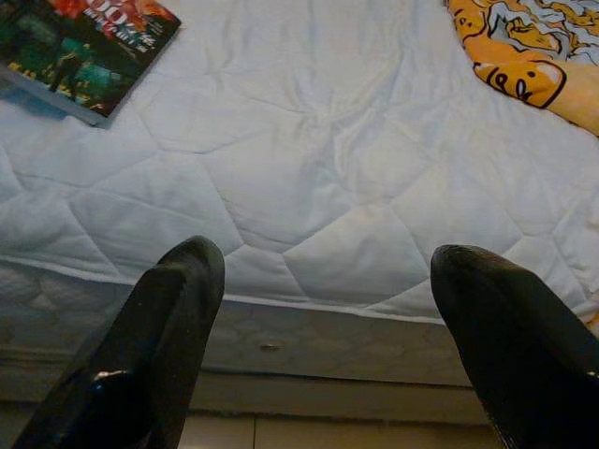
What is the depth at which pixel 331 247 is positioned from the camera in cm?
36.0

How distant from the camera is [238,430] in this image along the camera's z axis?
767 mm

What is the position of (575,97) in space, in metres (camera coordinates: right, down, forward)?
(0.380, -0.171, 0.524)

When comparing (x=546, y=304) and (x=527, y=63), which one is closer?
(x=546, y=304)

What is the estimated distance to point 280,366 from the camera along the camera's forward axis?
0.536m

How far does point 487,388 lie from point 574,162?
51.6cm

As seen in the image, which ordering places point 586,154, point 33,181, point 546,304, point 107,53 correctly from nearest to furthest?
point 546,304 → point 33,181 → point 107,53 → point 586,154

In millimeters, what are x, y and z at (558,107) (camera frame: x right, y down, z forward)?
(363, -161, 532)

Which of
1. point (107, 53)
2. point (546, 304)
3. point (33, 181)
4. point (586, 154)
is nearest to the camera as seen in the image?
point (546, 304)

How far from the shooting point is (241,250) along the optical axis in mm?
351

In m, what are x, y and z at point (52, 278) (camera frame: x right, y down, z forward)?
(-0.232, 0.053, 0.359)

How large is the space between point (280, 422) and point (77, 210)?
652 mm

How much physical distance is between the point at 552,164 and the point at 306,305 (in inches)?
13.84

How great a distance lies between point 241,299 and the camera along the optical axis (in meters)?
0.375

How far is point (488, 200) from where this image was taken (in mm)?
406

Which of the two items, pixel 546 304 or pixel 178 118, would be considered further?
pixel 178 118

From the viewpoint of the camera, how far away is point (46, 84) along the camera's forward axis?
33.2 cm

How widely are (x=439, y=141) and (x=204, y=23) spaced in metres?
0.324

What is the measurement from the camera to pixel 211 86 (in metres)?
0.402

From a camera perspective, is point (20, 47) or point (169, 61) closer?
point (20, 47)

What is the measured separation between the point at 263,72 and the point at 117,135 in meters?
0.183

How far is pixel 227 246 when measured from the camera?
1.144 feet

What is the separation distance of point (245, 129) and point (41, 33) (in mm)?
210
